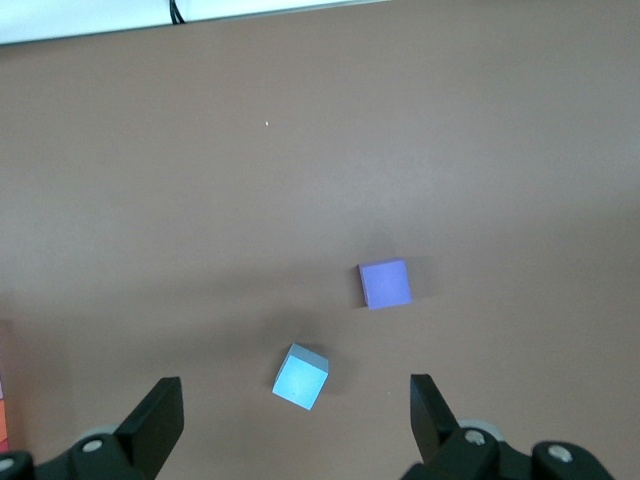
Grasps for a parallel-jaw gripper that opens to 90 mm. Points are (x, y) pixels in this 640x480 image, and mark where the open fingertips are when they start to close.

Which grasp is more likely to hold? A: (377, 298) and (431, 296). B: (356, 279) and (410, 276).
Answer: B

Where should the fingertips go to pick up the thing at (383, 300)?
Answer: [[356, 286], [410, 276]]

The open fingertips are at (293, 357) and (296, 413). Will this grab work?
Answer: No

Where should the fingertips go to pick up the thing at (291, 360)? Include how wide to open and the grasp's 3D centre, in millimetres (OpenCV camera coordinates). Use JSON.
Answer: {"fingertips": [[276, 361], [326, 386]], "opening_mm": 81, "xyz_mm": [-31, 195, 569]}

